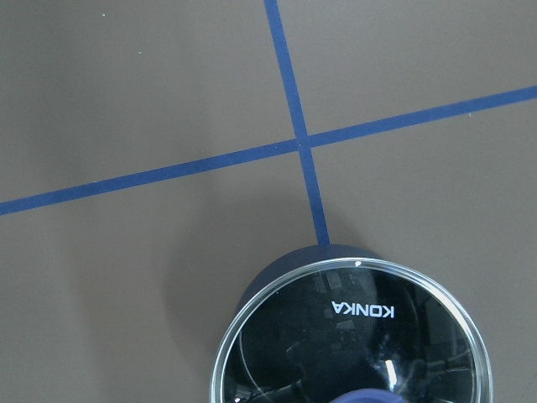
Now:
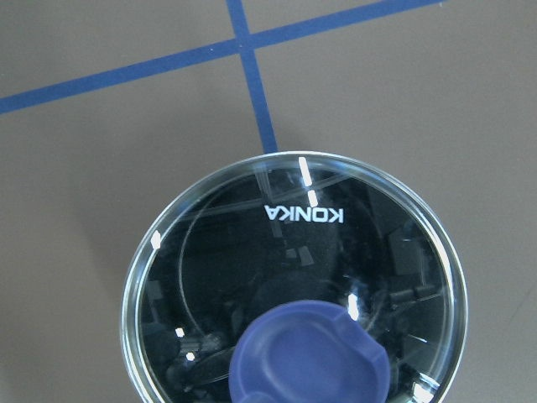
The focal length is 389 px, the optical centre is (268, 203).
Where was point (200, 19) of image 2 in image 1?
[267, 123]
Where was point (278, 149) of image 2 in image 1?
[327, 231]
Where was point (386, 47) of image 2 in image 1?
[422, 149]
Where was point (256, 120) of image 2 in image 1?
[310, 206]
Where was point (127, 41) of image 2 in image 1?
[207, 139]
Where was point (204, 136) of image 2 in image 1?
[265, 217]
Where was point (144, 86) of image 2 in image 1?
[219, 175]
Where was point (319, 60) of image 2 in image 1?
[365, 158]
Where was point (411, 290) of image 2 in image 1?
[443, 361]
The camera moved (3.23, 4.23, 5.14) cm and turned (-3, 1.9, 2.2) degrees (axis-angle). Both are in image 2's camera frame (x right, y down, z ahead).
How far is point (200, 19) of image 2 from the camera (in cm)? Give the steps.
Match in image 1: (267, 123)
Lens distortion: small
Without the rotation = (267, 123) rotated by (3, -1.9, -2.2) degrees = (250, 102)
Parallax in y = 102 - 19 = 83 px
Pixels from centre = 102 - 203 = -101 px
Depth = (focal length * move down - pixels from centre * move ahead) / parallax = (389 * 4.23 - (-101) * 5.14) / 83 = (1645.47 - (-519.14)) / 83 = 2164.61 / 83 = 26.1 cm
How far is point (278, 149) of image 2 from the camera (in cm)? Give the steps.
Match in image 1: (327, 231)
Lens distortion: small
Without the rotation = (327, 231) rotated by (3, -1.9, -2.2) degrees = (314, 208)
Parallax in y = 208 - 149 = 59 px
Pixels from centre = 208 - 203 = 5 px
Depth = (focal length * move down - pixels from centre * move ahead) / parallax = (389 * 4.23 - 5 * 5.14) / 59 = (1645.47 - 25.7) / 59 = 1619.77 / 59 = 27.5 cm
